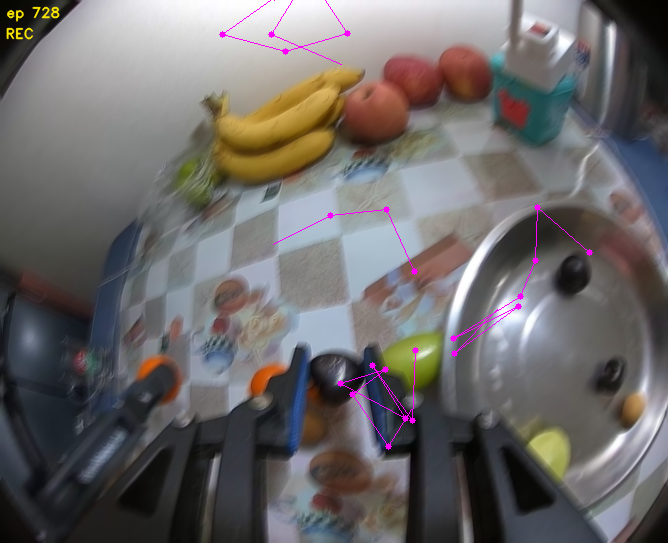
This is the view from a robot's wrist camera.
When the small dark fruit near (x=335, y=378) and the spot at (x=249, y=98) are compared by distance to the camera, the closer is the small dark fruit near (x=335, y=378).
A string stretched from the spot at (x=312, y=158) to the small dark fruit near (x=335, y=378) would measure 9.6 inches.
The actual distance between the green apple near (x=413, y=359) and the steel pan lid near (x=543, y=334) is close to 4.2 inches.
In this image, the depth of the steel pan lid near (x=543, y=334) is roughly 5.4 inches.
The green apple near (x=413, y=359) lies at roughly 5.6 inches from the camera.
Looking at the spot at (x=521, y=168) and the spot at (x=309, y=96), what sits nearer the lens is the spot at (x=521, y=168).
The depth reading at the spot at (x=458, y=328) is 5.5 inches.
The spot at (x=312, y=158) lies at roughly 10.4 inches from the camera.
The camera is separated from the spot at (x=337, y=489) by 6.1 inches.
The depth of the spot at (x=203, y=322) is 10.4 inches.
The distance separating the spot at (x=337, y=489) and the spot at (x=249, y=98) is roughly 19.1 inches.
